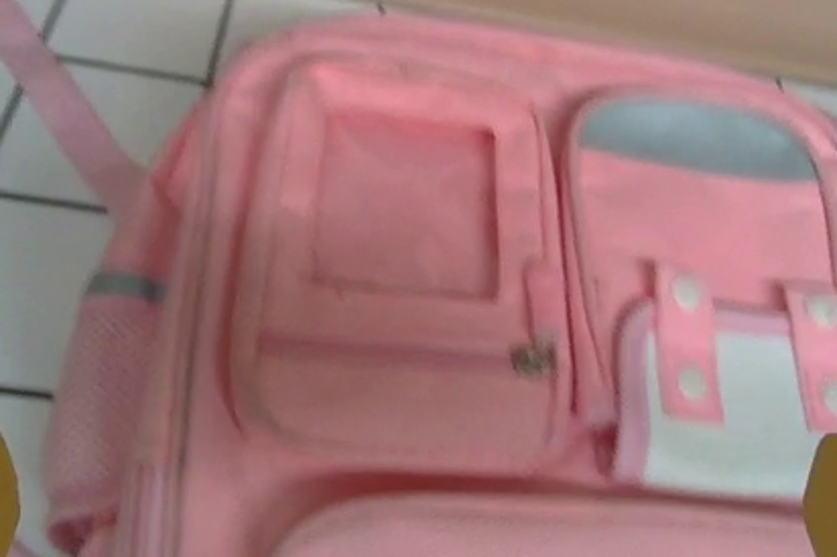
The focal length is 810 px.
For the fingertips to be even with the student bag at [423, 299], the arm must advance 0.16 m.
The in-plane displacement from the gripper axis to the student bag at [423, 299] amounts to 0.01 m to the right and 0.09 m down.
